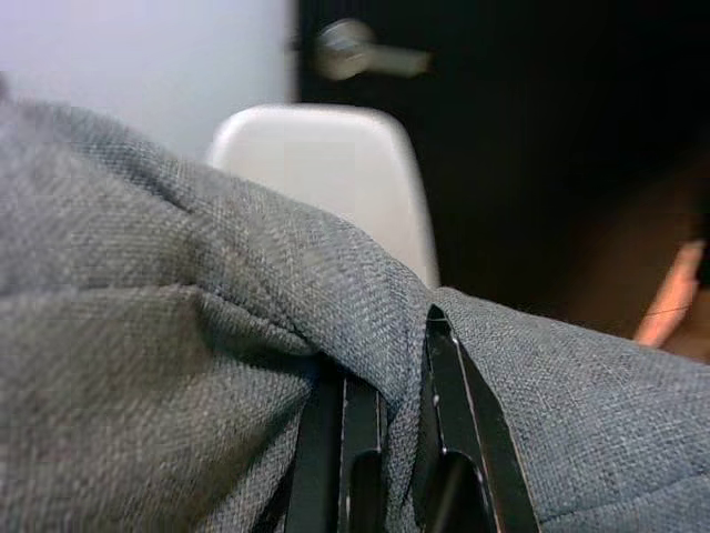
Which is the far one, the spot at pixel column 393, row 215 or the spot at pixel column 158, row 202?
the spot at pixel column 393, row 215

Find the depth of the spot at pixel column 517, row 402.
around 9.2 centimetres

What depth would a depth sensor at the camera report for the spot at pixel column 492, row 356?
around 9.9 centimetres

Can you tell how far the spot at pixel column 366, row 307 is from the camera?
around 8.3 centimetres

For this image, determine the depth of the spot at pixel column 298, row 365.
around 8.2 centimetres

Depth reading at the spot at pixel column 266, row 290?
around 7.6 centimetres

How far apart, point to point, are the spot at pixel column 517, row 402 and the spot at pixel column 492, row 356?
around 1.1 centimetres

